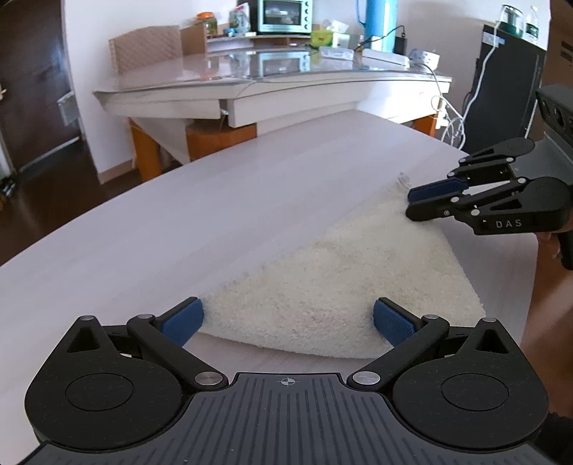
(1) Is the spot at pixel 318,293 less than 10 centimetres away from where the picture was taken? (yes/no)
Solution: No
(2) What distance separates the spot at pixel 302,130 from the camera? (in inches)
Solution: About 15.7 inches
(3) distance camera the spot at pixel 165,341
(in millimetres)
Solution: About 78 millimetres
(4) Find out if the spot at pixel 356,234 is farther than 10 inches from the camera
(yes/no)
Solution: No
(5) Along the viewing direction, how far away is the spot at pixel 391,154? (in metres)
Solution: About 0.343 metres
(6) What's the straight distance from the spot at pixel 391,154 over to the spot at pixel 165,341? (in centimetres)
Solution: About 35.7 centimetres
